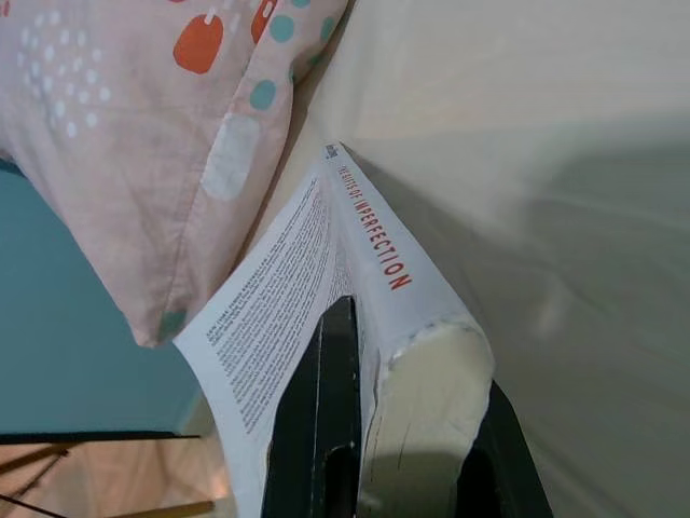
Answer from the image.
distance from camera to pixel (x=72, y=217) in mm? Number only.
271
Report the depth difference of pixel (x=167, y=427) with respect to pixel (x=285, y=287). Use mm. Number only.
719
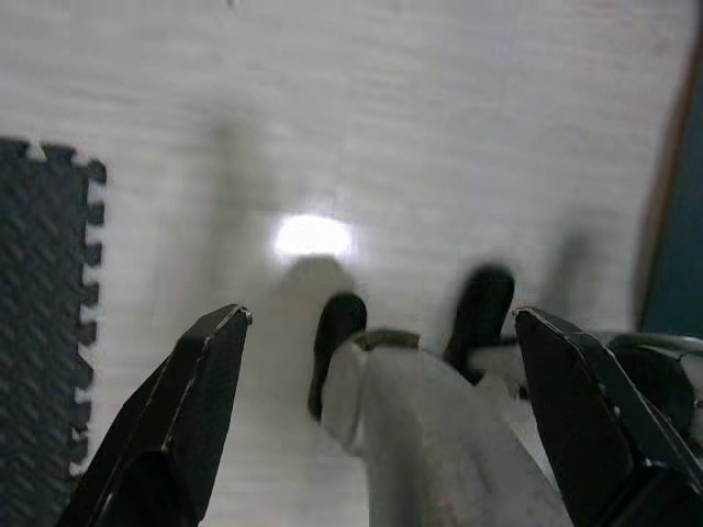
distance from camera to pixel (x=26, y=501) in mm? Number only.
585
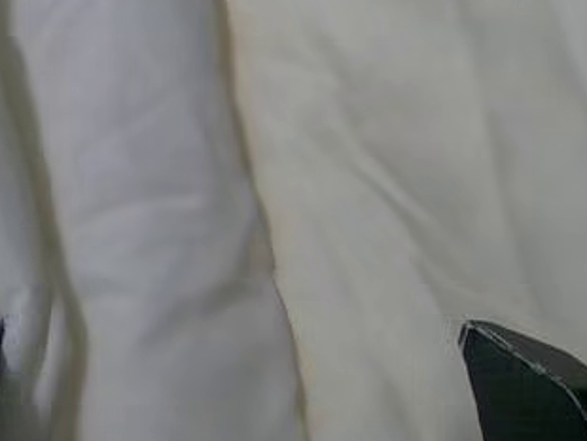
distance from camera to pixel (x=203, y=40) in mm? Number only.
125
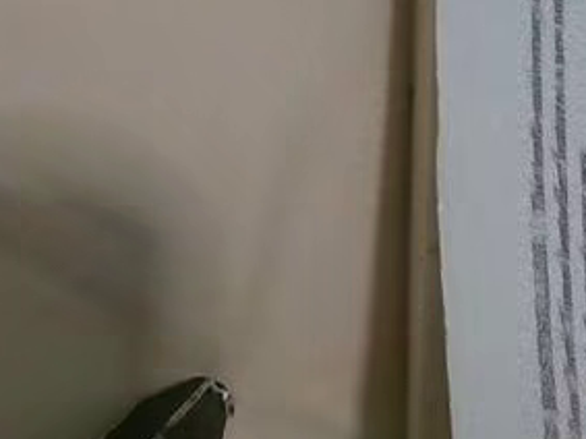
distance from camera to pixel (x=127, y=69) in mm? Number only.
107
